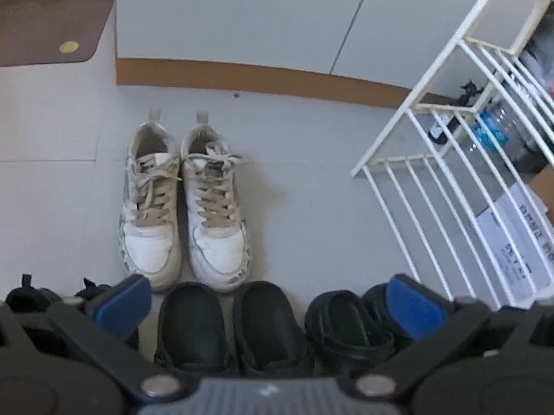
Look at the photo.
(1) Does moving the brown doormat leftward, as the camera sees it, eat into the gap between it and the sneaker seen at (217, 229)?
Solution: No.
(2) If the brown doormat and the sneaker were both pushed rightward across the camera's view, which of the sneaker or the brown doormat would be in the lead?
Solution: The sneaker.
(3) If a depth cutoff kept only the closer of the sneaker and the brown doormat, would the sneaker be kept?
Solution: Yes.
(4) Suppose a cable pulls the sneaker and the brown doormat toward the lens at the same speed. Does the brown doormat arrive first?
Solution: No.
(5) For someone behind the camera facing the same way, is the brown baseboard seen at (160, 73) on their right-hand side?
Solution: No.
